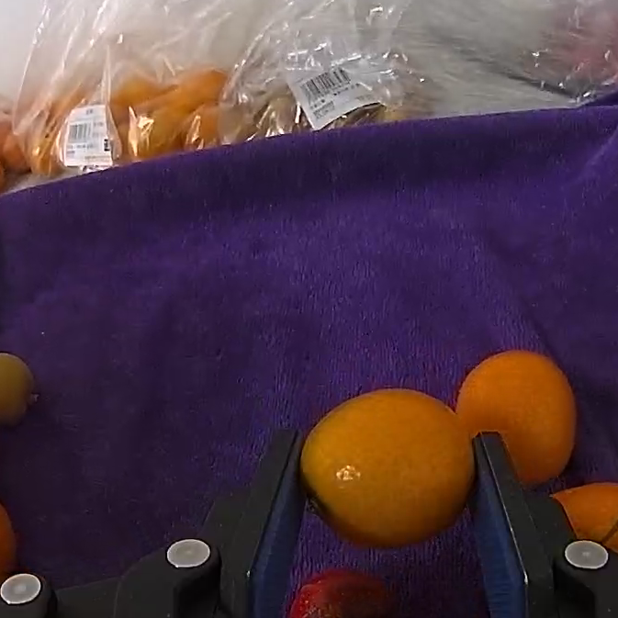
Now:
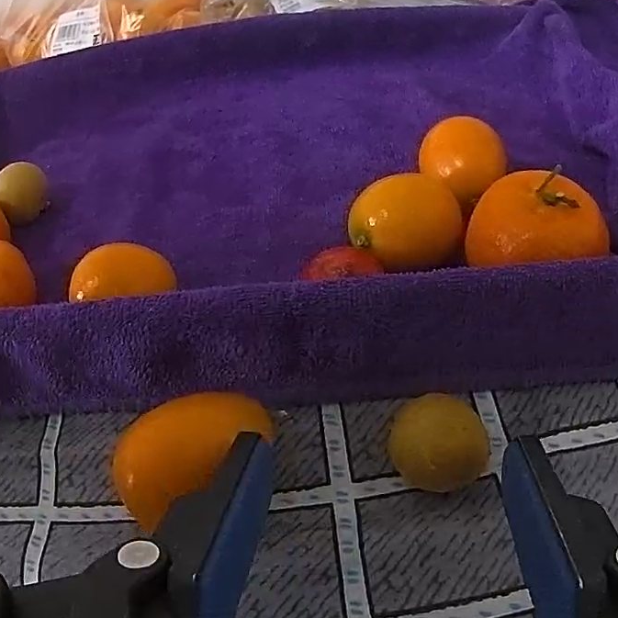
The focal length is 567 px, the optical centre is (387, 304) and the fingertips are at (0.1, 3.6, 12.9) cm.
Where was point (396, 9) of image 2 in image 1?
[450, 121]
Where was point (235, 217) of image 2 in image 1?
[233, 461]
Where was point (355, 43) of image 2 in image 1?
[399, 167]
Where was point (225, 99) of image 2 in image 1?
[241, 249]
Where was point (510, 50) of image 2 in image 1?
[599, 179]
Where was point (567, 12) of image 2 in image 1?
out of view
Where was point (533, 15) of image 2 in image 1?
out of view
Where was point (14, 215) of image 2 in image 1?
out of view
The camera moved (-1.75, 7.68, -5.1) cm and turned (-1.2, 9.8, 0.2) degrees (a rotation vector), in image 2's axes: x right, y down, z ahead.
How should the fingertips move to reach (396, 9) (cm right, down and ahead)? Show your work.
Same point in image 1: (450, 121)
Lens distortion: too large to triangulate
Depth by eye ≈ 27.2 cm
Right of the camera ≈ 0.5 cm
Down from the camera ≈ -15.7 cm
From the fingertips = (right, down, depth) - fingertips = (0.5, -15.7, 27.2) - (0.1, 3.6, 12.9) = (0.4, -19.3, 14.3) cm
Is that point where the fingertips would close? no
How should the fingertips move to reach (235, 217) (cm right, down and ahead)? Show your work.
Same point in image 1: (233, 461)
Lens distortion: small
Without the rotation = (233, 461) rotated by (1.2, -9.8, -0.2) degrees = (125, 459)
Disparity in y = 459 - 217 = 242 px
Pixels from centre = 459 - 304 = 155 px
Depth = (focal length * move down - pixels from centre * move ahead) / disparity = (567 * 7.68 - 155 * (-5.1)) / 242 = (4354.56 - (-790.5)) / 242 = 5145.06 / 242 = 21.3 cm
Right of the camera ≈ -5.9 cm
Down from the camera ≈ -3.4 cm
From the fingertips = (right, down, depth) - fingertips = (-5.9, -3.4, 21.3) - (0.1, 3.6, 12.9) = (-6.0, -7.0, 8.4) cm
Is that point where the fingertips would close? no
